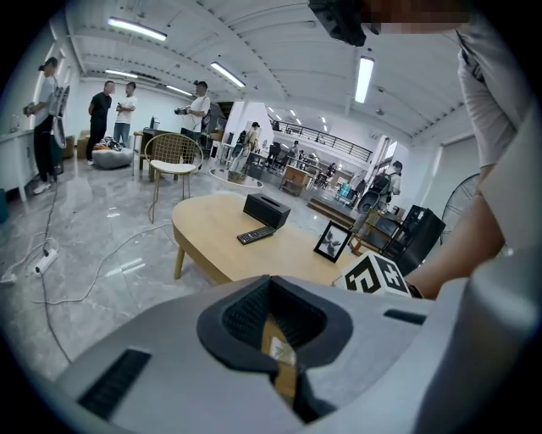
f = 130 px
1. Compare the depth of the point at (184, 280) and the point at (306, 98); which is closer to the camera?
the point at (184, 280)
2. Need to know the nearer one: the point at (271, 216) or the point at (315, 214).
the point at (271, 216)
3. In this picture, how far from the camera is the point at (152, 193)? No need to be exact. Don't use digits.
one hundred twenty-five centimetres
4. Distance between the point at (306, 98) and the point at (152, 193) please
No need to be exact. Don't use digits.
four hundred forty-two centimetres
